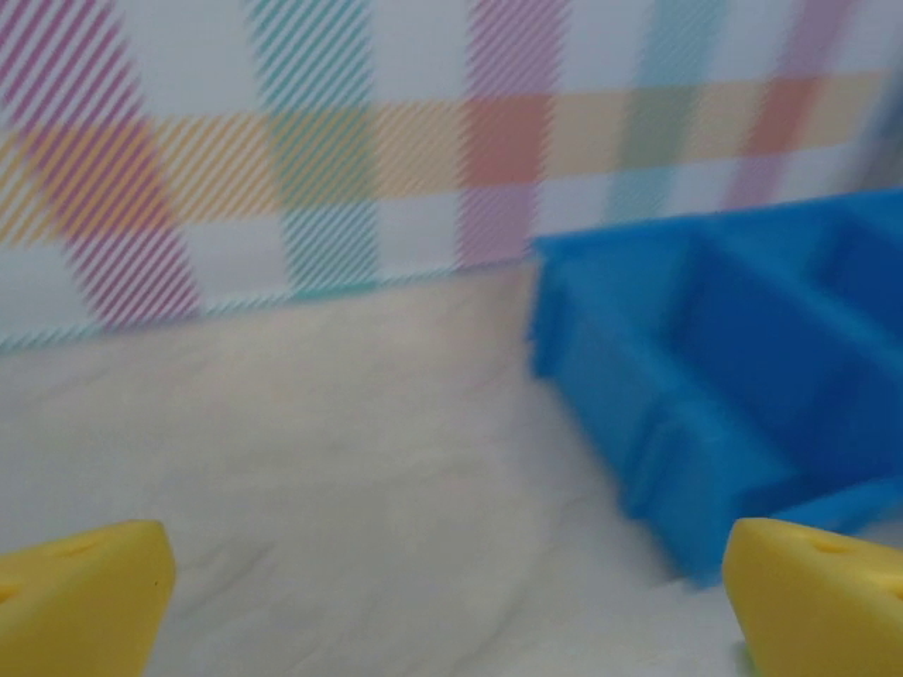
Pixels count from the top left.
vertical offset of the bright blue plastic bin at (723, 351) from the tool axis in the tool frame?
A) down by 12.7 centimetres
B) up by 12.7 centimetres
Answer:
A) down by 12.7 centimetres
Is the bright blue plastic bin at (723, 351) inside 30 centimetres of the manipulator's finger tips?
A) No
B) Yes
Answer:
A) No
